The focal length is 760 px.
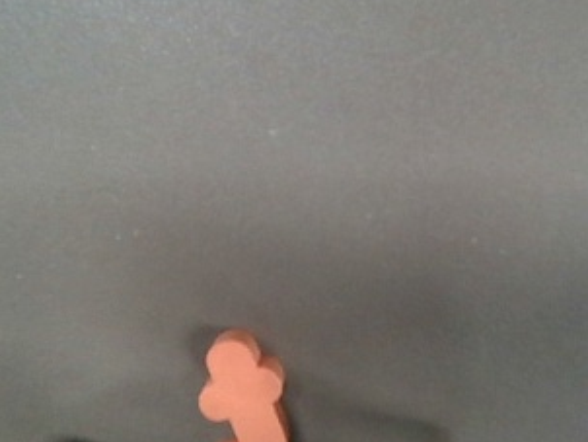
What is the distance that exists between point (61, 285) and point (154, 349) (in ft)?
0.075

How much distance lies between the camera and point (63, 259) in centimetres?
15.3

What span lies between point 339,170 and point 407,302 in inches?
1.18

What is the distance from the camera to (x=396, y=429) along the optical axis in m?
0.156

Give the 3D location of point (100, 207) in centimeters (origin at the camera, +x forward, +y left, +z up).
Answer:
(15.2, 3.9, 0.3)

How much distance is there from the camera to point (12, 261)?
154mm

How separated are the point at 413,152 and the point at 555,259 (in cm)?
3.6

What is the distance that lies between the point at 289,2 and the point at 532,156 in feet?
0.184

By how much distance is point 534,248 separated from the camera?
149mm

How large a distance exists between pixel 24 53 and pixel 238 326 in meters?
0.068

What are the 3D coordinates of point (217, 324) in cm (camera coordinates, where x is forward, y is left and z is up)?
(15.4, 1.5, -2.1)

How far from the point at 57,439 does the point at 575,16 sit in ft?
0.443

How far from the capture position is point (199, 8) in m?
0.145

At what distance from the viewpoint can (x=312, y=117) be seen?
0.147 m

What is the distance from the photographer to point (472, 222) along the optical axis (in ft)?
0.489

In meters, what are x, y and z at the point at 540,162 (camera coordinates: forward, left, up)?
(0.147, -0.049, 0.012)

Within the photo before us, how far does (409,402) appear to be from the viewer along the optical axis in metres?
0.155

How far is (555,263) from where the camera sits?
0.150 m
